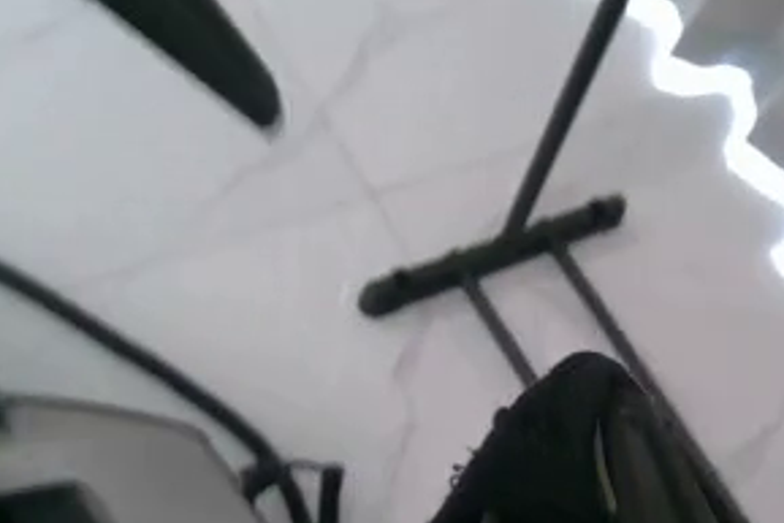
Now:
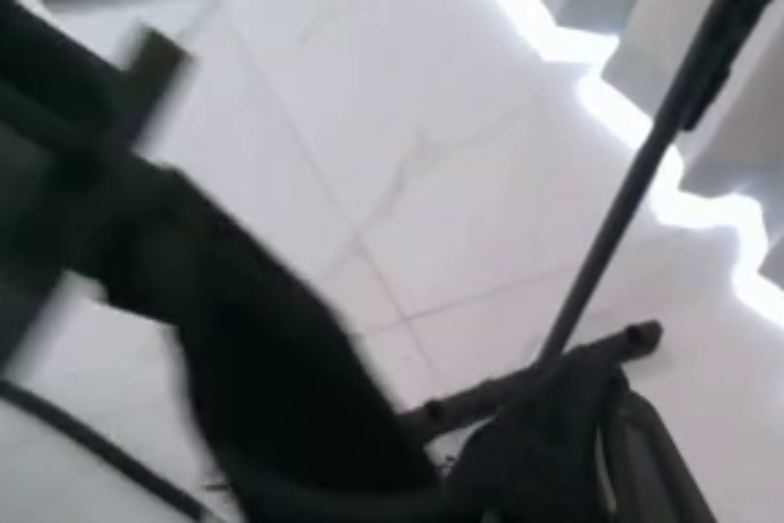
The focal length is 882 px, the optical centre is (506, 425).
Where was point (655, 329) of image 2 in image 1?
[618, 202]
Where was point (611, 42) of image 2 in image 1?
out of view
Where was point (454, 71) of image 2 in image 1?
out of view
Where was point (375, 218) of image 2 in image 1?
[341, 88]
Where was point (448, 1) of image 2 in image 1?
out of view
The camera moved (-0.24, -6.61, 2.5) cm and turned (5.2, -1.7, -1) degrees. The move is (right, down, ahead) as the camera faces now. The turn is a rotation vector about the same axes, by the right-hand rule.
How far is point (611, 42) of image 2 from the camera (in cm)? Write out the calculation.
Match in image 1: out of view, so can't triangulate
Estimated depth ≈ 144.1 cm
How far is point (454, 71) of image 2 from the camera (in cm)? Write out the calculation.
Match in image 1: out of view, so can't triangulate
Estimated depth ≈ 137.7 cm
